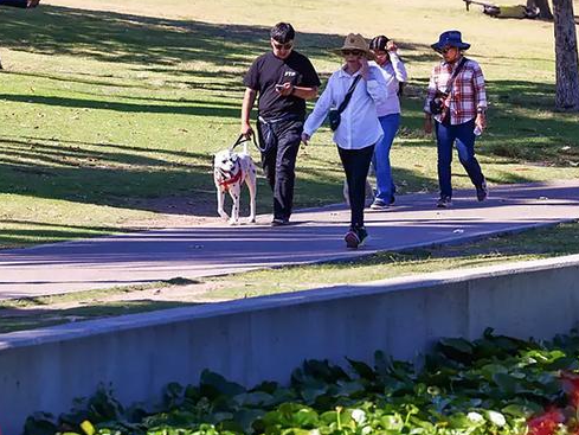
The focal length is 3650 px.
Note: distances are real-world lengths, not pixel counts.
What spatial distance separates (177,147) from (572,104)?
46.5ft

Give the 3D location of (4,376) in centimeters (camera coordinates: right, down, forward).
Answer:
(-129, 72, 1646)

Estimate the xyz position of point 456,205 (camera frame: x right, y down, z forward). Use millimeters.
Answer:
(1737, -123, 38015)

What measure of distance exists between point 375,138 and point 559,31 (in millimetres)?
29124

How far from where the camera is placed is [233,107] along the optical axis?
57.3 m

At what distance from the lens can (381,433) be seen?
16914 mm

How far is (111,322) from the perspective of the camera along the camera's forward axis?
17967mm

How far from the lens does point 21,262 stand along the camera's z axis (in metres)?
29.3

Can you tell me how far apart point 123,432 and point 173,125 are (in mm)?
35728

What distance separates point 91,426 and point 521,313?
600cm

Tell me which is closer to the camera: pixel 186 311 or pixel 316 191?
pixel 186 311

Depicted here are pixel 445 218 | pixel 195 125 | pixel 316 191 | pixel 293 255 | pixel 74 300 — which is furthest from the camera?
pixel 195 125

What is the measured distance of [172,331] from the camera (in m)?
18.2

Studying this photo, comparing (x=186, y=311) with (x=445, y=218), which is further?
(x=445, y=218)

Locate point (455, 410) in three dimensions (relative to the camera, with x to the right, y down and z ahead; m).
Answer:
(0.81, 0.95, 17.94)

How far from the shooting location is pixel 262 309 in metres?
19.1

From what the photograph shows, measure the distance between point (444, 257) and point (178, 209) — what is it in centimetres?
962

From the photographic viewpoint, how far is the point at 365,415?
17428mm

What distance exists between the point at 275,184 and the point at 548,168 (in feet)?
47.4

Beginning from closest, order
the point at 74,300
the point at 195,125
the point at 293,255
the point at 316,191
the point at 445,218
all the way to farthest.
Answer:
the point at 74,300
the point at 293,255
the point at 445,218
the point at 316,191
the point at 195,125

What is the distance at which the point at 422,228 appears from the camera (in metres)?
33.5

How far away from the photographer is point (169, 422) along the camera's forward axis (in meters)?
17.3

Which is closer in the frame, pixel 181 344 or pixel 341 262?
pixel 181 344
